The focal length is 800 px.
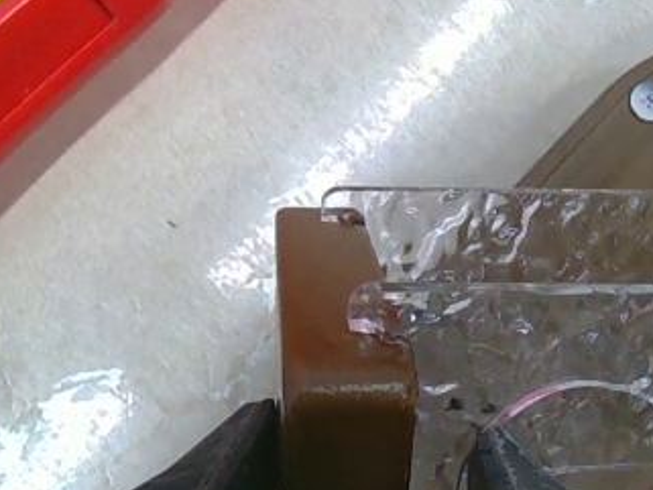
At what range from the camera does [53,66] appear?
0.21 m

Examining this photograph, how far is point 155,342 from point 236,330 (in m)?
0.02

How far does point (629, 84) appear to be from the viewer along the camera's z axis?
225 mm

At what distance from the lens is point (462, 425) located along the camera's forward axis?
12.4 cm

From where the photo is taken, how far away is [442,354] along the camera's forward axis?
0.391ft

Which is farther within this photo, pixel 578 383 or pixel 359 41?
pixel 359 41

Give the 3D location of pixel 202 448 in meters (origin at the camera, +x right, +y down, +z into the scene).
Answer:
(-0.018, 0.030, 0.118)

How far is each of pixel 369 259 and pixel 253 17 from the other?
0.13 m

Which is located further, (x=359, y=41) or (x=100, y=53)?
(x=359, y=41)

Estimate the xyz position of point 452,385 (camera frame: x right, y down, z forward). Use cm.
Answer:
(2.0, 2.2, 12.1)

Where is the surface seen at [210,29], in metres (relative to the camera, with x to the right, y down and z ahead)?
(-0.035, -0.065, 0.251)

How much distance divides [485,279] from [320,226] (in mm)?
39

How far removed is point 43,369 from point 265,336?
2.56 inches

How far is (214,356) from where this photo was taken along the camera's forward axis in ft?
0.80

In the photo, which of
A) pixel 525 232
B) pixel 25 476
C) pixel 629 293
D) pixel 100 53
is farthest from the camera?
pixel 25 476

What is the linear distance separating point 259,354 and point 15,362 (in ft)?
0.23

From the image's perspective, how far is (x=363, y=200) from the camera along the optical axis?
0.17m

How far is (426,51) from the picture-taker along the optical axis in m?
0.25

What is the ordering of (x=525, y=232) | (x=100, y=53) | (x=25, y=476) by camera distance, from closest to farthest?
(x=525, y=232) → (x=100, y=53) → (x=25, y=476)

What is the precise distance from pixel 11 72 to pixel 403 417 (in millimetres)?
149

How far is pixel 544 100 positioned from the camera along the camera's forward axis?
0.25 metres

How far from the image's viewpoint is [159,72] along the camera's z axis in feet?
0.82

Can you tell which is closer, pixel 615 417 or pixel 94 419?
pixel 615 417
